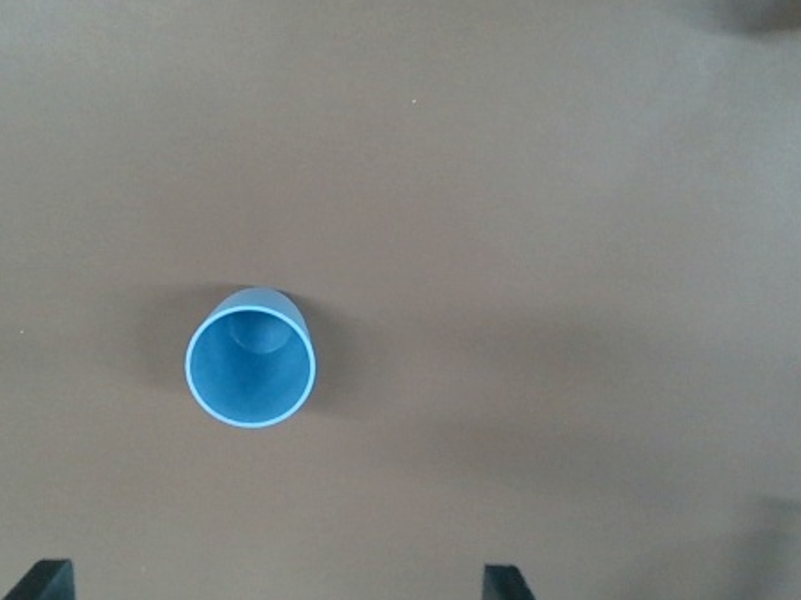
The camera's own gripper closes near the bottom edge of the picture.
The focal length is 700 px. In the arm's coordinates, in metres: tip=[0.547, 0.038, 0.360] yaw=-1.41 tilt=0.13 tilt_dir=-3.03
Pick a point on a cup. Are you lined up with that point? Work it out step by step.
Cup: at (251, 366)
Where the gripper would land: (313, 291)
Gap right in the picture ≈ -0.046 m
Gap up in the picture ≈ -0.051 m
Picture right, in the arm's axes = (cos(yaw), sin(yaw)) = (cos(-1.41), sin(-1.41)) = (0.160, -0.987)
Picture up, in the arm's axes = (-sin(yaw), cos(yaw)) = (0.987, 0.160)
Move = gap right × picture right + gap up × picture up = -0.046 × (0.160, -0.987) + (-0.051) × (0.987, 0.160) = (-0.058, 0.037) m
Goal = tip + move = (0.547, 0.038) + (-0.058, 0.037) = (0.489, 0.075) m
Length of the move = √((-0.058)² + 0.037²) = 0.069 m
Lined up (within 0.02 m)? 0.069 ≥ 0.02, so no
